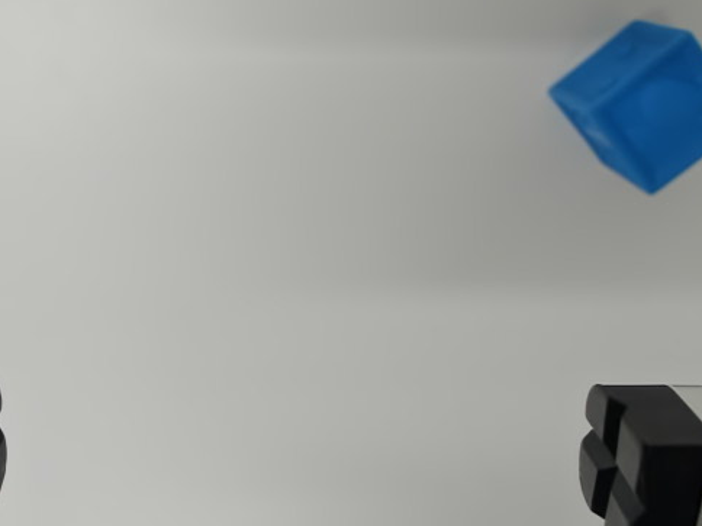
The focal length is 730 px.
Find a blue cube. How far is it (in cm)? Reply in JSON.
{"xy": [650, 102], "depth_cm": 32.8}
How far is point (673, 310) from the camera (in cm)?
41.4
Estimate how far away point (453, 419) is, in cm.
43.0
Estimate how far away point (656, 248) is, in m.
0.402
